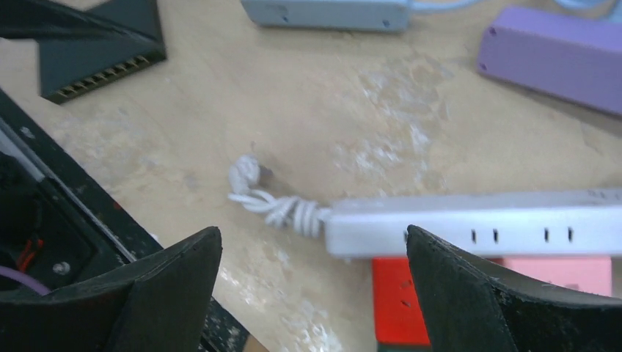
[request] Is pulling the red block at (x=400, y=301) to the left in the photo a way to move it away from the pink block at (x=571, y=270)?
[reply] yes
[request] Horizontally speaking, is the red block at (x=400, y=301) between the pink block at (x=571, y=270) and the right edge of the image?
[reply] no
